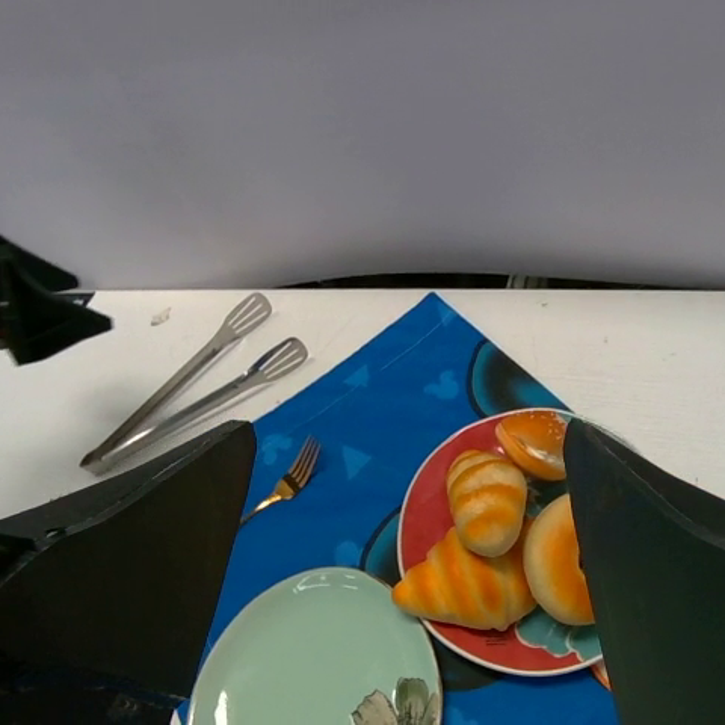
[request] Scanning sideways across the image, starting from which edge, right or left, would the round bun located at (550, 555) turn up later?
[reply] left
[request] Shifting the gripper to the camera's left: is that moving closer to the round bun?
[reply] no
